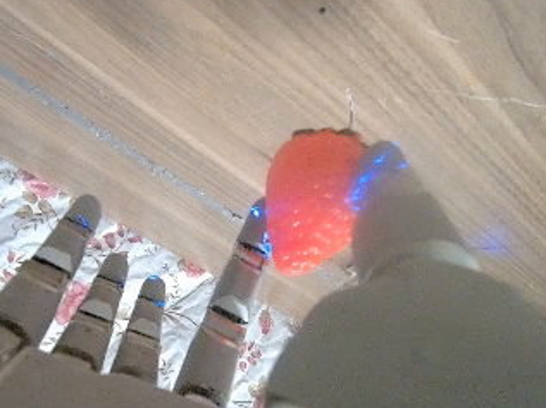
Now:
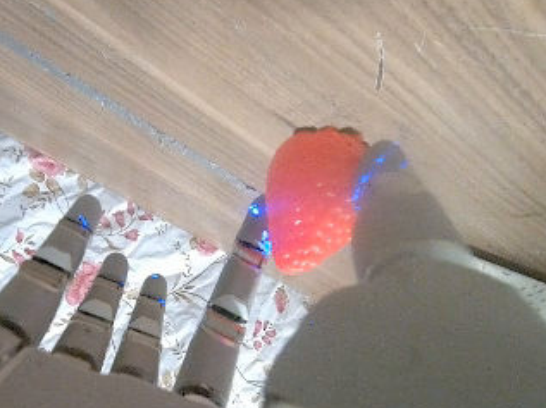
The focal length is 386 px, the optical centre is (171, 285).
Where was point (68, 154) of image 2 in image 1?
[61, 177]
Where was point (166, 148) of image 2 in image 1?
[157, 177]
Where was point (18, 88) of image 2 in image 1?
[16, 116]
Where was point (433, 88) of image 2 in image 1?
[396, 136]
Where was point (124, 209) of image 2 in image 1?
[114, 231]
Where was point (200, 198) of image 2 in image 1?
[188, 223]
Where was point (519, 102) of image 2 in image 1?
[470, 151]
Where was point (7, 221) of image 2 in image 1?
[0, 240]
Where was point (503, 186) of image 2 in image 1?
[463, 222]
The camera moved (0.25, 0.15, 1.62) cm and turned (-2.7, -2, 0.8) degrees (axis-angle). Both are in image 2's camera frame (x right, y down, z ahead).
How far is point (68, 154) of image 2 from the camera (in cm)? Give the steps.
Match in image 1: (61, 177)
Lens distortion: small, but non-square pixels can throw off triangulation
Estimated depth ~ 50.9 cm
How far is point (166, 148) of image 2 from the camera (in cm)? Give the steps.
Match in image 1: (157, 177)
Lens distortion: small, but non-square pixels can throw off triangulation
Estimated depth ~ 37.8 cm
